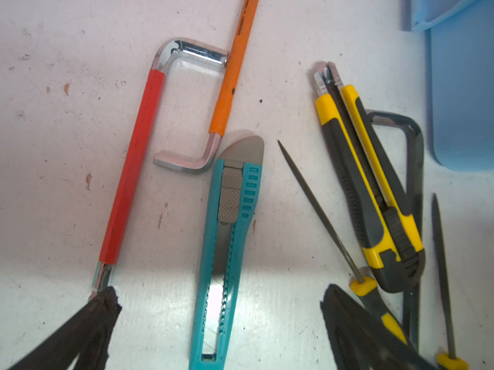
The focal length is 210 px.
Question: In a frame centered on the yellow utility knife @ (386, 229) with image x pointing right, is the x coordinate of the teal utility knife @ (237, 167) positive or negative? Format: JSON
Answer: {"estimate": "negative"}

Question: Which word wrongly describes where the teal utility knife @ (237, 167) is relative to the yellow utility knife @ (386, 229), left or right? Format: JSON
Answer: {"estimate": "right"}

